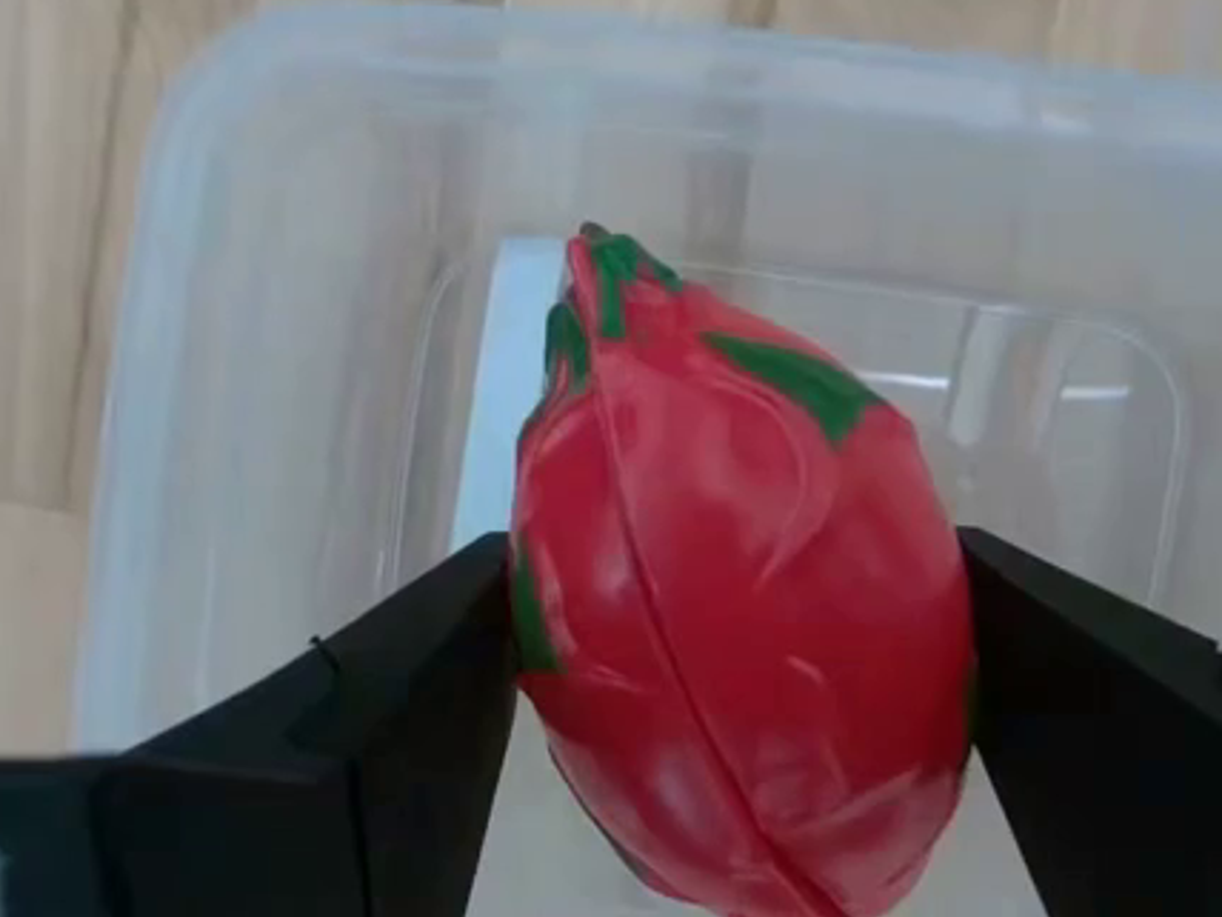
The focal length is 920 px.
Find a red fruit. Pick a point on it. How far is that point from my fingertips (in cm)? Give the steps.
Where the fingertips would meet: pixel (731, 568), depth ≈ 10.9 cm
Red fruit: pixel (740, 578), depth ≈ 7.7 cm
Ahead = object depth − fingertip depth = 7.7 − 10.9 = -3.2 cm
Right of the fingertips ≈ -0.2 cm
Down from the fingertips ≈ -0.5 cm
Distance = √(ahead² + right² + down²) = √((-3.2)² + (-0.2)² + (-0.5)²) = 3.2 cm
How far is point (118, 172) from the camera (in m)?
0.172
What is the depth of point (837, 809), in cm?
8.0
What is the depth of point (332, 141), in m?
0.167
